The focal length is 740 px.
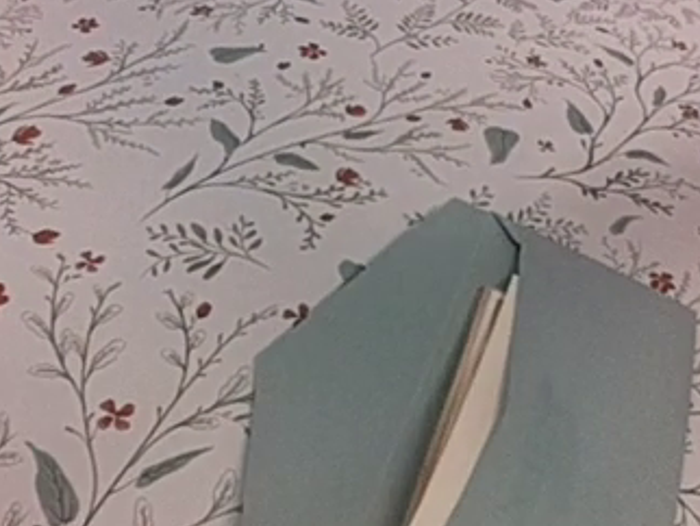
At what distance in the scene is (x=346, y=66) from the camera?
1.371 feet

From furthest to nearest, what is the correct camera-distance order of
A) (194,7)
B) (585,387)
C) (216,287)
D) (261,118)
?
(194,7) > (261,118) > (216,287) > (585,387)

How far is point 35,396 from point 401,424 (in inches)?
5.34

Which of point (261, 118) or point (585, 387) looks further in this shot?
point (261, 118)

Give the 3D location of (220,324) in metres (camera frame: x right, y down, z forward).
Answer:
(-0.051, 0.025, 0.290)

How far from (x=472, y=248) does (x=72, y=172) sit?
190 millimetres

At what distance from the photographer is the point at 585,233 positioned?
0.348 meters

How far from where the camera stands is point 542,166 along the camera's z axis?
1.241ft

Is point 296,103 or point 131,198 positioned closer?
point 131,198

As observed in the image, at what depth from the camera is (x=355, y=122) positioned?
1.255 feet

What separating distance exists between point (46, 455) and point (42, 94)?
21.4cm

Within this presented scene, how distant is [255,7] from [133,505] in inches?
12.88

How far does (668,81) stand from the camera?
457mm

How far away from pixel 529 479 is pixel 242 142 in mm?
214

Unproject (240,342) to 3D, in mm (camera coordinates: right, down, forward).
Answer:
(-43, 31, 285)

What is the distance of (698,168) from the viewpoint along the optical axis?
39.6 cm

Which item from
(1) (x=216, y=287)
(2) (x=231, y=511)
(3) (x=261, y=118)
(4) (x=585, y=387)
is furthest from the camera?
(3) (x=261, y=118)

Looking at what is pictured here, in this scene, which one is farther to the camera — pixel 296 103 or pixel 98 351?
pixel 296 103

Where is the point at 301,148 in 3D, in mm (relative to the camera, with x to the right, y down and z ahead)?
(-24, -57, 364)

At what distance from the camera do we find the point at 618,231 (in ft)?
1.156

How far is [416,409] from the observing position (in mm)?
271

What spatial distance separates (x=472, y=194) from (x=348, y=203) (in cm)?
6.2

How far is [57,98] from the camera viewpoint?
0.370 metres
